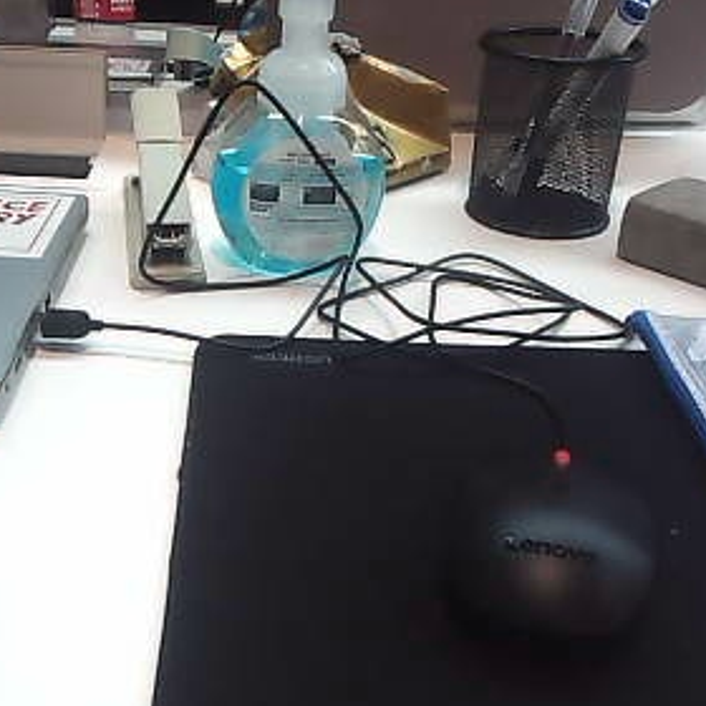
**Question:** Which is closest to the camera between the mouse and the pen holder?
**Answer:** the mouse

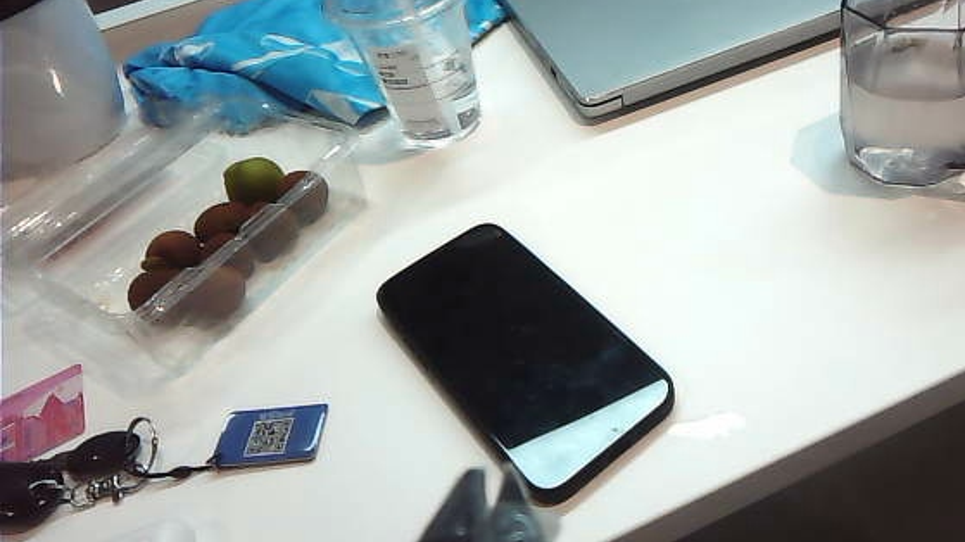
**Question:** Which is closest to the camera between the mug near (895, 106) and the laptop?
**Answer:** the mug

